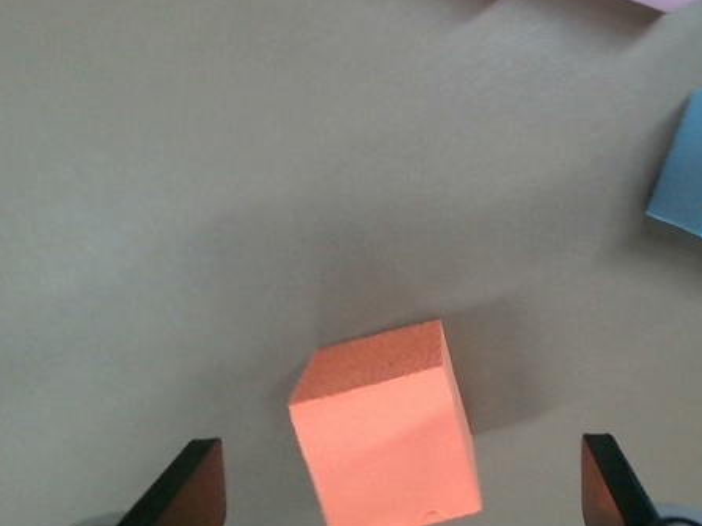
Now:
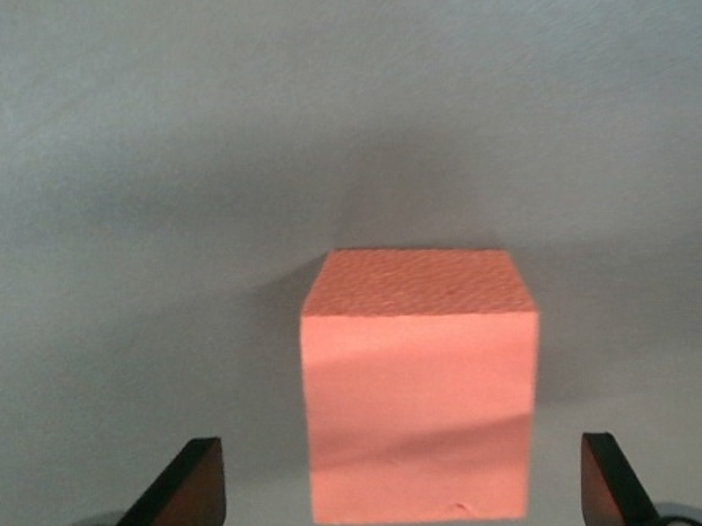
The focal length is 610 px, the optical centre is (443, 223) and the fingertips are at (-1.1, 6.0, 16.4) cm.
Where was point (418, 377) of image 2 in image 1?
[377, 429]
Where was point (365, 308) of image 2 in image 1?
[331, 390]
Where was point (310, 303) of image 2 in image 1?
[295, 395]
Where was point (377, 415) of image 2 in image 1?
[357, 461]
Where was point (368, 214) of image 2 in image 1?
[335, 318]
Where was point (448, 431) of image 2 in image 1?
[408, 461]
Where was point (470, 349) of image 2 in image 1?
[406, 401]
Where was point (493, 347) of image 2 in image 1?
[422, 396]
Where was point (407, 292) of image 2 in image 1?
[361, 371]
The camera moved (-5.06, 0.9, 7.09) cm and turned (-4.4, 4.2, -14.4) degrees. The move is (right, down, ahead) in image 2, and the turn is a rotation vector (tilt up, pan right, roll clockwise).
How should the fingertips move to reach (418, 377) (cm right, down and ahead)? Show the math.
Same point in image 1: (377, 429)
Lens distortion: small
Without the rotation = (377, 429) rotated by (4.4, -4.2, 14.4) degrees = (290, 353)
Disparity in x = 290 - 418 = -128 px
Pixels from centre = 290 - 443 = -153 px
Depth = (focal length * move right - pixels from centre * move ahead) / disparity = (610 * (-5.06) - (-153) * 7.09) / (-128) = (-3086.6 - (-1084.77)) / (-128) = -2001.83 / (-128) = 15.6 cm
Right of the camera = (x - centre x) * depth / focal length = (418 - 443) * 15.6 / 610 = -0.6 cm
Down from the camera = (y - centre y) * depth / focal length = (377 - 223) * 15.6 / 610 = 3.9 cm
Offset = (right, down, depth) - fingertips = (-0.6, 3.9, 15.6) - (-1.1, 6.0, 16.4) = (0.5, -2.1, -0.8) cm
Would closing now pinch that exact spot? no
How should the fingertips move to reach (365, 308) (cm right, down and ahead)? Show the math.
Same point in image 1: (331, 390)
Lens distortion: small
Without the rotation = (331, 390) rotated by (4.4, -4.2, 14.4) degrees = (254, 305)
Disparity in x = 254 - 365 = -111 px
Pixels from centre = 254 - 443 = -189 px
Depth = (focal length * move right - pixels from centre * move ahead) / disparity = (610 * (-5.06) - (-189) * 7.09) / (-111) = (-3086.6 - (-1340.01)) / (-111) = -1746.59 / (-111) = 15.7 cm
Right of the camera = (x - centre x) * depth / focal length = (365 - 443) * 15.7 / 610 = -2.0 cm
Down from the camera = (y - centre y) * depth / focal length = (308 - 223) * 15.7 / 610 = 2.2 cm
Offset = (right, down, depth) - fingertips = (-2.0, 2.2, 15.7) - (-1.1, 6.0, 16.4) = (-0.9, -3.8, -0.7) cm
Would closing now pinch that exact spot? no
